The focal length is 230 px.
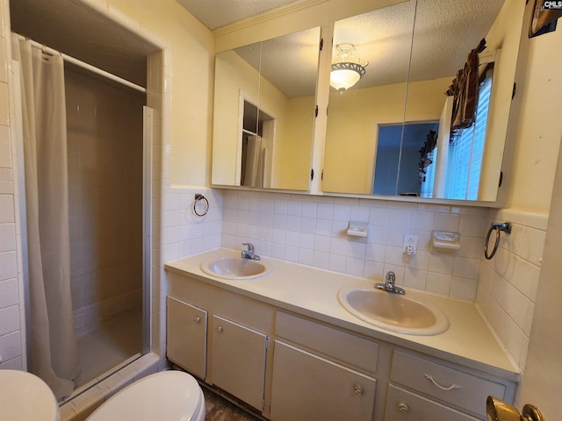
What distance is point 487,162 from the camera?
988mm

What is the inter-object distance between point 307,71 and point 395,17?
0.50m

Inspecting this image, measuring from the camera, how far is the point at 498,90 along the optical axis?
959 mm

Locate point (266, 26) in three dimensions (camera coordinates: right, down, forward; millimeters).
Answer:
(-96, -1216, 1518)

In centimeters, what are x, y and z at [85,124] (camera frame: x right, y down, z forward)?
(-160, -70, 188)

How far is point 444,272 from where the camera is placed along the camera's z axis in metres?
1.23

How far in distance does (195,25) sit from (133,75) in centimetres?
60

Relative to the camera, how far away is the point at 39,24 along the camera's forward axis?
119 centimetres

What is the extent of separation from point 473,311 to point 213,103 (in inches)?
79.3

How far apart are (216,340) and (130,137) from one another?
1968 millimetres

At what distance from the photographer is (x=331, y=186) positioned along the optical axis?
1.39 metres

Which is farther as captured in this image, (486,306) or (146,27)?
(146,27)

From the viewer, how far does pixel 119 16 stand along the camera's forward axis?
45.1 inches

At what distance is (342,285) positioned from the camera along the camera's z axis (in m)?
1.32

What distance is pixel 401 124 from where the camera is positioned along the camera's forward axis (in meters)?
1.20

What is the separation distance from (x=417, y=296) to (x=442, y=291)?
150mm

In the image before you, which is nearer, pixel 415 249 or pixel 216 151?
pixel 415 249

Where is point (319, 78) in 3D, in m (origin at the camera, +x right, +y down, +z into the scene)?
(0.23, -0.79, 1.38)

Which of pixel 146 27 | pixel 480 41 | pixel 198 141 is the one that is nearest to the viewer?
pixel 480 41

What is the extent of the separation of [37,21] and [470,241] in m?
2.47

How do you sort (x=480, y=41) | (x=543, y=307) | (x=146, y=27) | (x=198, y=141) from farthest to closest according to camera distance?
(x=198, y=141) > (x=146, y=27) > (x=480, y=41) > (x=543, y=307)

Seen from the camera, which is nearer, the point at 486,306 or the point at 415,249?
the point at 486,306

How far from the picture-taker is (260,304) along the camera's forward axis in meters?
1.19
